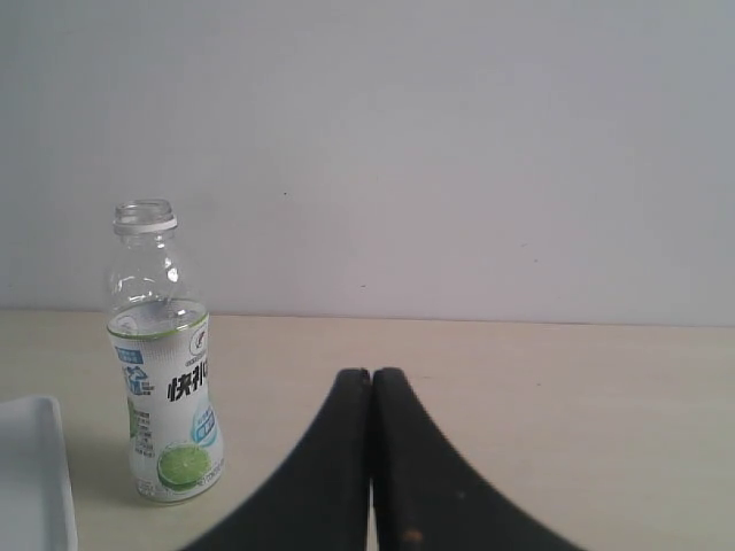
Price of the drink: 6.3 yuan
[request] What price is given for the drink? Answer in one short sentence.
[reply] The drink is priced at 6.3 yuan.
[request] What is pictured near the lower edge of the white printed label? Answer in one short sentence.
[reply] It shows a cut green citrus fruit that looks like a lime.
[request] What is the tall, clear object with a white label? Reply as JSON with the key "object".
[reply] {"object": "bottle"}
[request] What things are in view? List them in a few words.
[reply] Bottle, white tray-like object, tabletop, wall, dark gripper
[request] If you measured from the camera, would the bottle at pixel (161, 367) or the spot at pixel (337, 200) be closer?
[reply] The bottle at pixel (161, 367).
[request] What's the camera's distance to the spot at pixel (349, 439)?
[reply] Depth: 3.3 inches.
